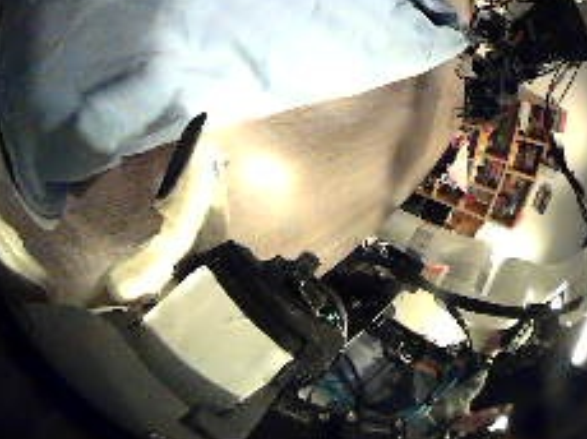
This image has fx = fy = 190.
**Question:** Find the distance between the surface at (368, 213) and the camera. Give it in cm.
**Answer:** I'd estimate 28.7 cm.

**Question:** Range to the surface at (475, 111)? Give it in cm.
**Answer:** I'd say 18.1 cm.

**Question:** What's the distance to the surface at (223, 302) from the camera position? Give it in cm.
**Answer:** The surface at (223, 302) sits about 20.8 cm away.

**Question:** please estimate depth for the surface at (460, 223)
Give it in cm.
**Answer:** 203.7 cm.

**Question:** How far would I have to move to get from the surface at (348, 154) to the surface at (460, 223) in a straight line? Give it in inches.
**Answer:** Around 108.8 in.

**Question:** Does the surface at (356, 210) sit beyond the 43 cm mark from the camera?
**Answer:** no

